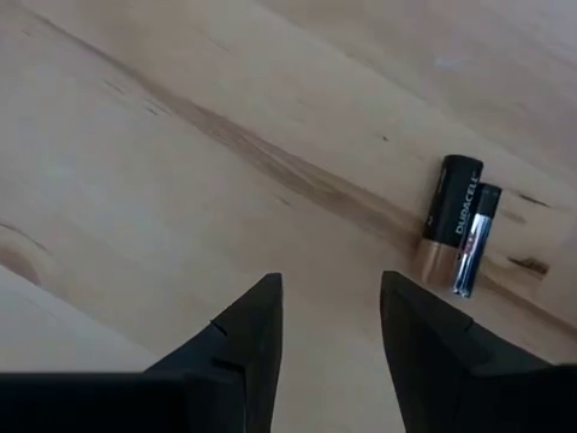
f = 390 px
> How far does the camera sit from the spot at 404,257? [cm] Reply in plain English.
From the viewpoint of this photo, the spot at 404,257 is 15.1 centimetres away.
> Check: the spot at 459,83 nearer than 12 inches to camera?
Yes
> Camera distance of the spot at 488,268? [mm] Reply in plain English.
The spot at 488,268 is at a depth of 150 millimetres.
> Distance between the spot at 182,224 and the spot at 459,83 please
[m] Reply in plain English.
The 3D distance between the spot at 182,224 and the spot at 459,83 comes to 0.120 metres.
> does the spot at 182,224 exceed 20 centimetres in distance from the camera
No
